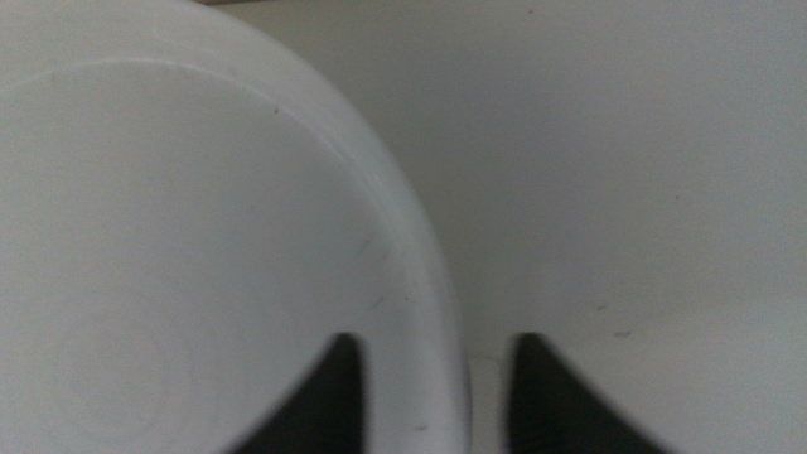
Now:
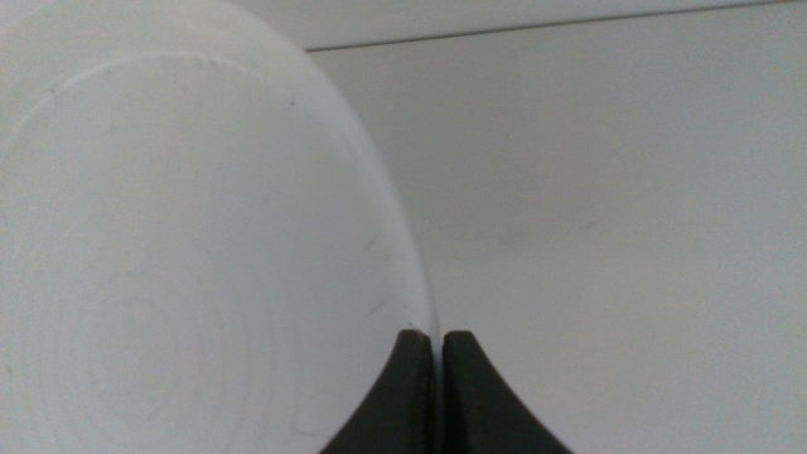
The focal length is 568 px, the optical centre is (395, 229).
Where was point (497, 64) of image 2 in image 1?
[430, 58]
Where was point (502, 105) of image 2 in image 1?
[439, 129]
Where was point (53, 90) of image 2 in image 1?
out of view
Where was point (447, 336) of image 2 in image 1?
on the gripper
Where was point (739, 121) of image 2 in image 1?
out of view
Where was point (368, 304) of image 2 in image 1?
moved
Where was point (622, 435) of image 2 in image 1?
out of view
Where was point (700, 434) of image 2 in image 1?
out of view
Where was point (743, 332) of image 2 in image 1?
out of view
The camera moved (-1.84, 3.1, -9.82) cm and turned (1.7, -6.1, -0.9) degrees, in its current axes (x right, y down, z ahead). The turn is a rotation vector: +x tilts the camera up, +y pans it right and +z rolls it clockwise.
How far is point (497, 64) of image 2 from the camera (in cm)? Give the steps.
Same point in image 1: (430, 58)
Lens distortion: small
Without the rotation = (430, 58) rotated by (-1.7, 6.1, 0.9) degrees = (493, 75)
Disparity in y = 75 - 64 = 11 px
Pixels from centre = 75 - 229 = -154 px
Depth = (focal length * move down - pixels from centre * move ahead) / disparity = (568 * 3.1 - (-154) * (-9.82)) / 11 = (1760.8 - 1512.28) / 11 = 248.52 / 11 = 22.6 cm
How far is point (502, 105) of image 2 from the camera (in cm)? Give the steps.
Same point in image 1: (439, 129)
Lens distortion: small
Without the rotation = (439, 129) rotated by (-1.7, 6.1, 0.9) degrees = (502, 146)
Disparity in y = 146 - 105 = 41 px
Pixels from centre = 146 - 229 = -83 px
Depth = (focal length * move down - pixels from centre * move ahead) / disparity = (568 * 3.1 - (-83) * (-9.82)) / 41 = (1760.8 - 815.06) / 41 = 945.74 / 41 = 23.1 cm
